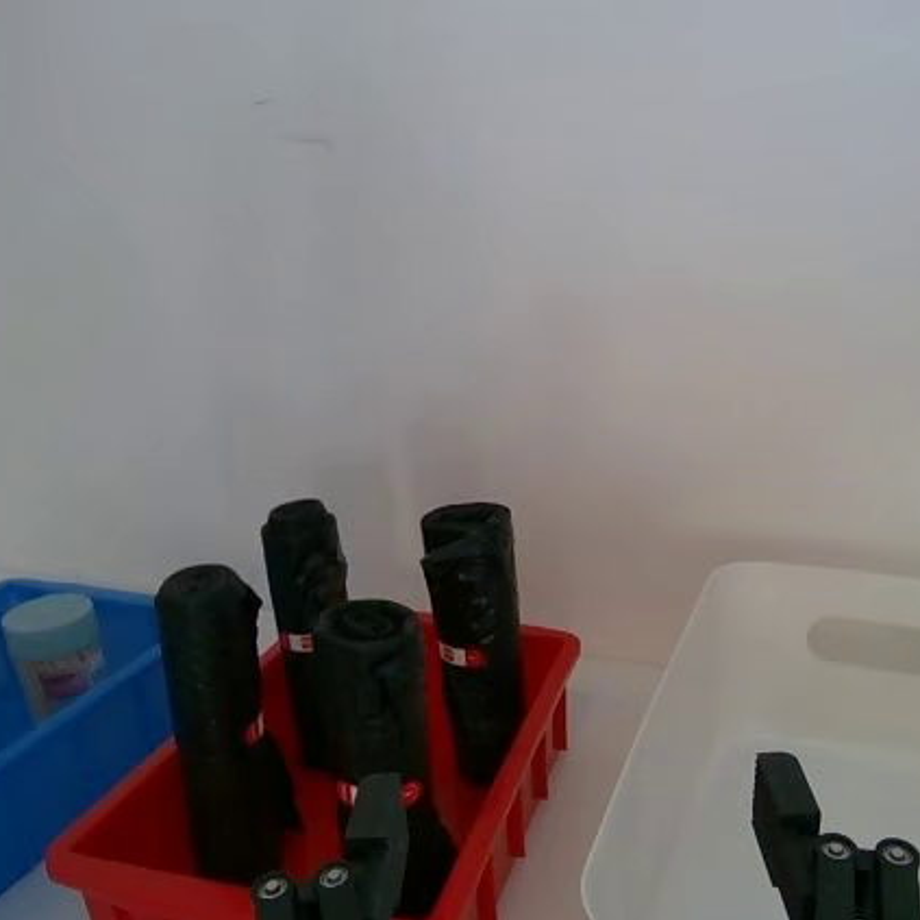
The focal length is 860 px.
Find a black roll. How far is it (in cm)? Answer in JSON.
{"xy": [468, 538], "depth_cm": 42.9}
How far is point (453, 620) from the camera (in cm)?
44.7
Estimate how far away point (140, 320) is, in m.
0.637
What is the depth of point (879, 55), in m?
0.448
